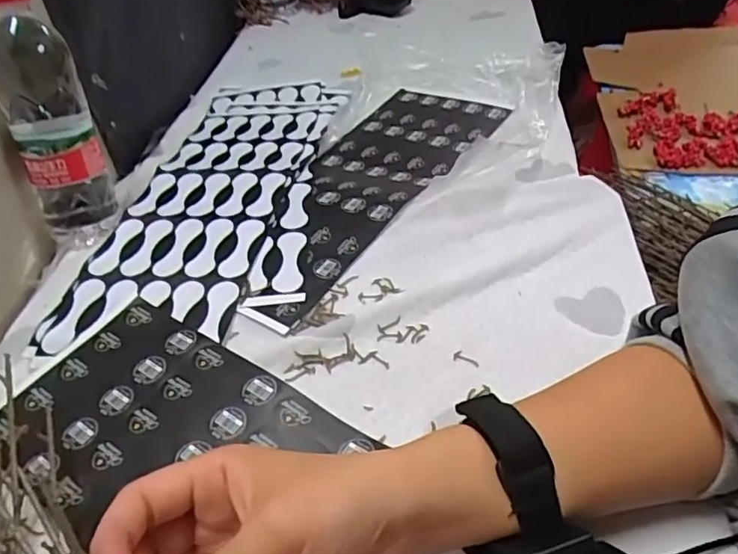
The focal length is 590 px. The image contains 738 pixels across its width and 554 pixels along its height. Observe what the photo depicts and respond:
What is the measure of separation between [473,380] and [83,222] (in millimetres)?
389

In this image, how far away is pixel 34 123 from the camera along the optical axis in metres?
0.48

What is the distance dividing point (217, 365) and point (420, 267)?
17.3 centimetres

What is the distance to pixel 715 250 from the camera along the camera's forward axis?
0.28 meters

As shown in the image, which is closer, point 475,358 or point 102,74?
point 475,358

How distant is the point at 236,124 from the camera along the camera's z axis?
70.1cm

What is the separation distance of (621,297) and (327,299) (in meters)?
0.22

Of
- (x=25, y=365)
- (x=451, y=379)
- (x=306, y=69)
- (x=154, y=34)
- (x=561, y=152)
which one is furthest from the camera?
(x=306, y=69)

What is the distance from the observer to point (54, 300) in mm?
480

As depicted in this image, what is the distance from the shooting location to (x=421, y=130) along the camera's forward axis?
65.0 centimetres

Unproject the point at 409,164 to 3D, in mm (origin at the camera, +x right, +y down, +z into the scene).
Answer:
(41, -115, 600)

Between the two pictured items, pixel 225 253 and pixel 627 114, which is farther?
pixel 627 114

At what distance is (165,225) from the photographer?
0.53 metres

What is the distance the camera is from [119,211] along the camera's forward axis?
1.827 ft

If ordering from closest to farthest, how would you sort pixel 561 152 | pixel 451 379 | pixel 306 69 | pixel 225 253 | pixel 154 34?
pixel 451 379 → pixel 225 253 → pixel 561 152 → pixel 154 34 → pixel 306 69

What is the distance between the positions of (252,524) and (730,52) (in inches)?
50.24

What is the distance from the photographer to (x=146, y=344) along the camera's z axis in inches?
16.76

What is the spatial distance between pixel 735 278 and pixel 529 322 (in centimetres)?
16.2

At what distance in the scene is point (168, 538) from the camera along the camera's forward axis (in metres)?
0.24

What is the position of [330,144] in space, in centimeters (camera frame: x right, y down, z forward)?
(-4.2, -14.5, 64.3)

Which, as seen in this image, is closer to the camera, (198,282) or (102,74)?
(198,282)

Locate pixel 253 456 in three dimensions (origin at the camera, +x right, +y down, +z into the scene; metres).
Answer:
(-0.050, 0.078, 0.254)

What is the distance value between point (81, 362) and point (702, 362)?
39.2 centimetres
